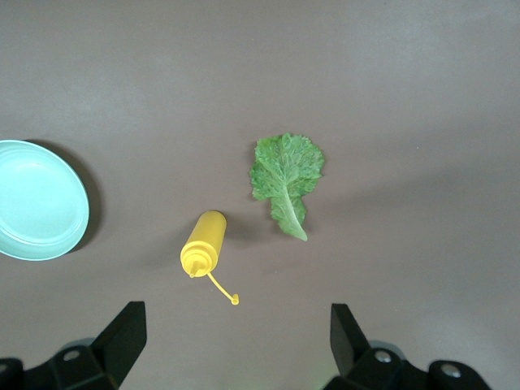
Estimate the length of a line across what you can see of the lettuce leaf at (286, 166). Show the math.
Physical size ≈ 14.2 cm
Edges: (275, 220), (294, 134)
Size in pixels = √((294 − 275)² + (220 − 134)²) = 88 px
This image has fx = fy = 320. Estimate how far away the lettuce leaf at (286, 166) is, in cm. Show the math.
Depth = focal length × physical size / size in pixels = 320 × 14.2 / 88 = 51.6 cm
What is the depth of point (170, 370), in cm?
61.9
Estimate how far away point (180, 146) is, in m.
0.501
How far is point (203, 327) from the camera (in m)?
0.593
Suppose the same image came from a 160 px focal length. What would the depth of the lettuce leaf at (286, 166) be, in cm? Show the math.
Depth = focal length × physical size / size in pixels = 160 × 14.2 / 88 = 25.8 cm
